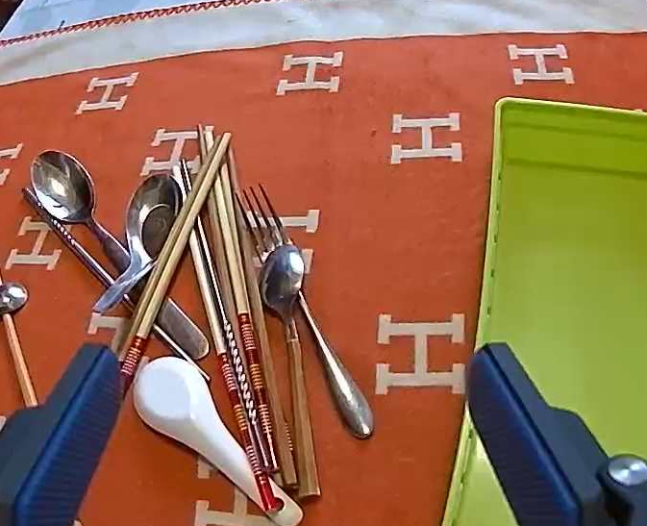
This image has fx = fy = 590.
Input: Quick one: depth of point 217,197? I need it in millimeters.
Output: 371 millimeters
Input: farther from camera: the green tray @ 598,207 or point 567,475?
Output: the green tray @ 598,207
Input: How much farther off is point 22,121 than point 428,523? I need it in millimeters.
Output: 199 millimeters
Input: Tell me the distance between the green tray @ 598,207 and point 22,121. I need it in millimeters.
Output: 457 millimeters
Input: depth of point 539,515
I need it in millimeters.
Output: 88 millimeters
